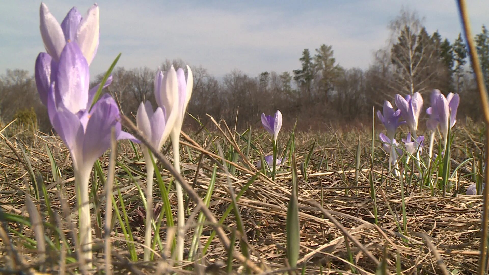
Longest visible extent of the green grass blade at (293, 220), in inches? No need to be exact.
~2 in.
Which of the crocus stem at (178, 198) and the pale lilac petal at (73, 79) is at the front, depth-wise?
The pale lilac petal.
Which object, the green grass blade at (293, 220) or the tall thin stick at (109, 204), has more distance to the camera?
The green grass blade.
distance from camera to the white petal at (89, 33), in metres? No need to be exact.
~0.24 m.
